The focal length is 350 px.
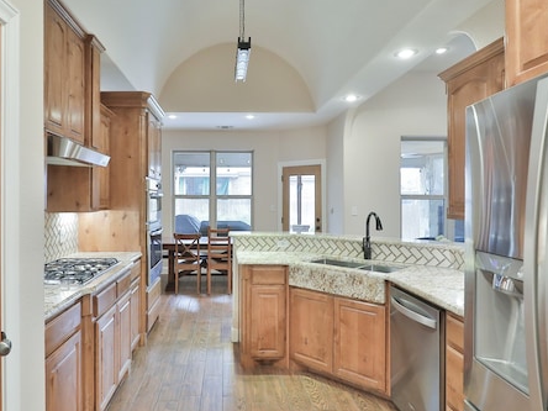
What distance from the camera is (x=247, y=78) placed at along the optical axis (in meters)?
5.23

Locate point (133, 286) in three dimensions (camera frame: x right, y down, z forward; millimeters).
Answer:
(-1206, 693, 2925)

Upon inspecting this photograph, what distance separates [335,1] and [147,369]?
139 inches

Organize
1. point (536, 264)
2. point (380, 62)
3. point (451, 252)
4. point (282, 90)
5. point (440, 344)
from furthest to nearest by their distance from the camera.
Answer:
point (282, 90) → point (380, 62) → point (451, 252) → point (440, 344) → point (536, 264)

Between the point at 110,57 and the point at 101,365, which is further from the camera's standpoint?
the point at 110,57

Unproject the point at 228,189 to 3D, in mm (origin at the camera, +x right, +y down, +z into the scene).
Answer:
(-926, -324, 6939)

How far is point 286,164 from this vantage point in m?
6.79

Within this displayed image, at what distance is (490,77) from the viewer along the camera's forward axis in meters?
2.48

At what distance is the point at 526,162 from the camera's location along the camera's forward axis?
44.3 inches

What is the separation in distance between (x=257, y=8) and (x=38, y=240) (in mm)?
3696

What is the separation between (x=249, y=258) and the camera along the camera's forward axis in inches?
124

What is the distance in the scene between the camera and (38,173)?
1.28 m

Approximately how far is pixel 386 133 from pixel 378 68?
197 centimetres

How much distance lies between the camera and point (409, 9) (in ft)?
8.51

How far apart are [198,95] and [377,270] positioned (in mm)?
3604

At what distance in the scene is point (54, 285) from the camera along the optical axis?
1861mm

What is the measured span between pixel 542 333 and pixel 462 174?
6.25 ft

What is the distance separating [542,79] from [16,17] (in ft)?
5.38

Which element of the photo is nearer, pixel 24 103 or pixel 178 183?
pixel 24 103

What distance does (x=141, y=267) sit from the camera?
132 inches

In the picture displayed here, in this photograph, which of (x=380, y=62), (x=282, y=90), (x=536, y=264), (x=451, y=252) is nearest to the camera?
(x=536, y=264)

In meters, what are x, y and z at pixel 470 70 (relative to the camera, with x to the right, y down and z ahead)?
(1.35, -0.94, 2.64)

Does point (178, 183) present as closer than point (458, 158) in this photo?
No
